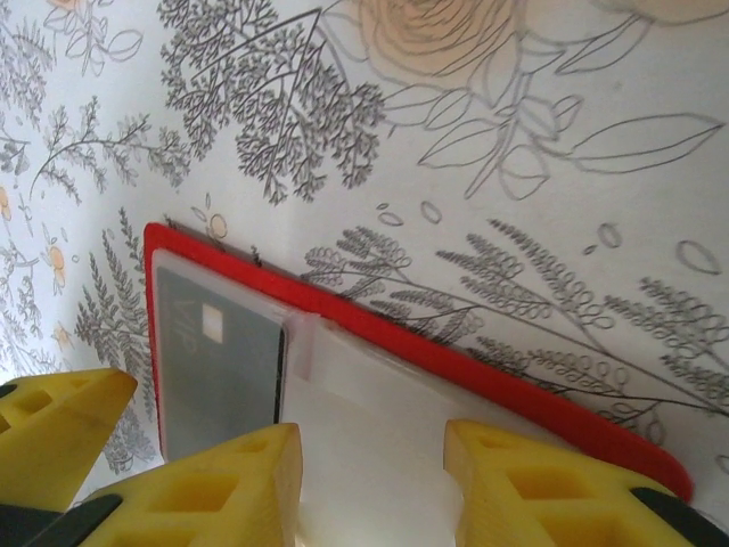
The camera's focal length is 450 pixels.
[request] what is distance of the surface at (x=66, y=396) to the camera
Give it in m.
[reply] 0.160
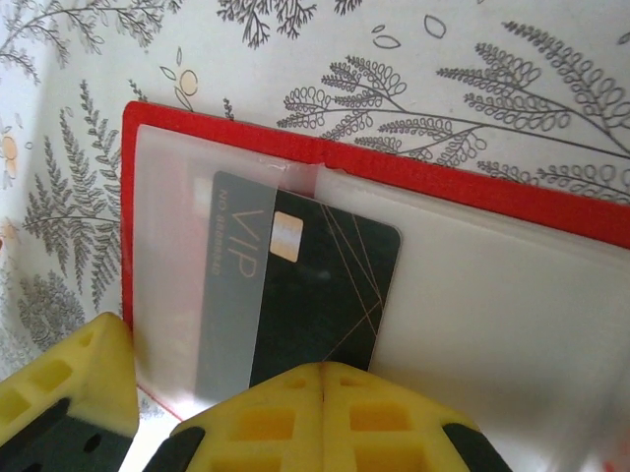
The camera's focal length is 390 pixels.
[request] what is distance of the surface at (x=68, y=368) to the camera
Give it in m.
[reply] 0.117
